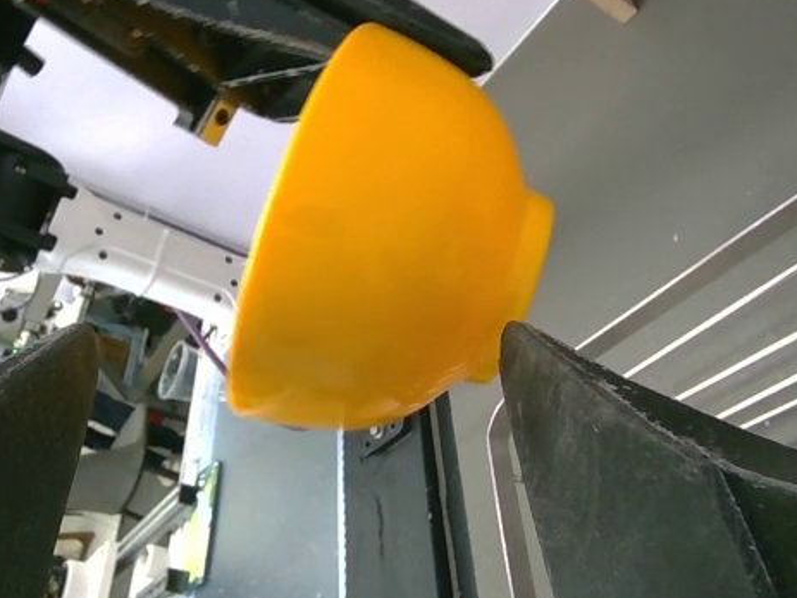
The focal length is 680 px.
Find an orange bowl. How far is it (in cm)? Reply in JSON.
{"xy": [383, 238], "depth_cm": 13.8}
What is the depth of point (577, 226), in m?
0.511
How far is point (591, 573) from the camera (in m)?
0.101
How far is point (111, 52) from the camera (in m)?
0.211
